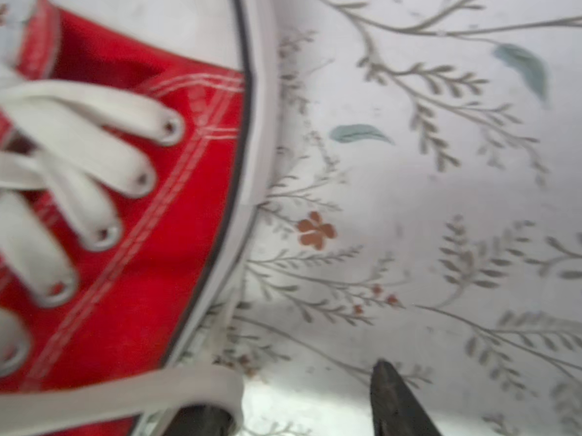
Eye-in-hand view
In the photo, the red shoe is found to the left of the gripper.
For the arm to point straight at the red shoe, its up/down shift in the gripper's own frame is 25mm up.
